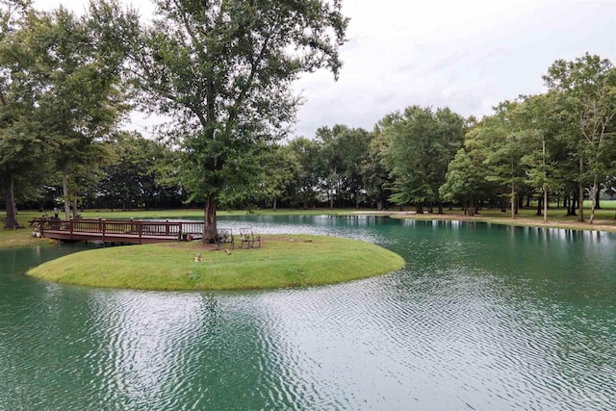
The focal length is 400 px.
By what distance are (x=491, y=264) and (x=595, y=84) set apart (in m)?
30.9

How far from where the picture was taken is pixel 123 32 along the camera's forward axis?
21109 mm

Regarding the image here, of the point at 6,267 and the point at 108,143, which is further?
the point at 108,143

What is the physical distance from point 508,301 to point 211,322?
33.8ft

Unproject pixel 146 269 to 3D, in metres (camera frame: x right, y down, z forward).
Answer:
(-7.00, 2.76, 17.17)

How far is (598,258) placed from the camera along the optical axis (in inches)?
890

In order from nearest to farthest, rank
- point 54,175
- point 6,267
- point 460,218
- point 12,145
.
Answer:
point 6,267 → point 12,145 → point 54,175 → point 460,218

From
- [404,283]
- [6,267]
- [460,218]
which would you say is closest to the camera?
[404,283]

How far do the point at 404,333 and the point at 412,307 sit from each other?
267 cm

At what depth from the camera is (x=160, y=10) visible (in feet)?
73.9

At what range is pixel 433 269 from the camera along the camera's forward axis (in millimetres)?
19875

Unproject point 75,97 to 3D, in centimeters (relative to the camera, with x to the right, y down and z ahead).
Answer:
(-1810, -839, 3078)

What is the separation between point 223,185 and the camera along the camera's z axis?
21625 mm

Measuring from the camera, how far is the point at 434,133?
63.3 m

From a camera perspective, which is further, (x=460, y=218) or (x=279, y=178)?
(x=460, y=218)

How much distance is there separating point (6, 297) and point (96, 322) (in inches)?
227

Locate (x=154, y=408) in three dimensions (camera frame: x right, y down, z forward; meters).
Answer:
(-2.78, 3.68, 7.16)

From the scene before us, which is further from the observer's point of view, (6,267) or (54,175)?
(54,175)

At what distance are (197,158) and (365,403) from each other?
16.3 metres

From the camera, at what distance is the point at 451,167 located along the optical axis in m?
57.3

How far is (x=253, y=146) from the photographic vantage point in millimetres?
21625

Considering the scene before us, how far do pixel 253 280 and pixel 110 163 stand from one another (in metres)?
30.3

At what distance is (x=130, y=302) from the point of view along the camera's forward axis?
45.7 ft
